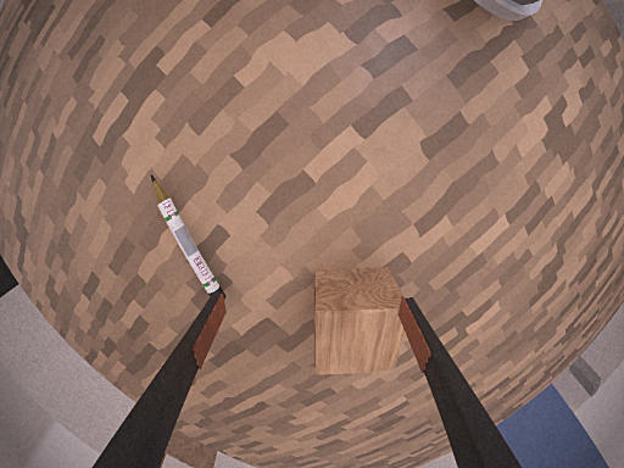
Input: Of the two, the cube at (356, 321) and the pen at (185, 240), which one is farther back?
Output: The pen.
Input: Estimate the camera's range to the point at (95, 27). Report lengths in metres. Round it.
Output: 0.12 m.
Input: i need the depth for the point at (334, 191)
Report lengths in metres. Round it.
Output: 0.17 m.
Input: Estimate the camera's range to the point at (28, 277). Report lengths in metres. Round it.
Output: 0.20 m.
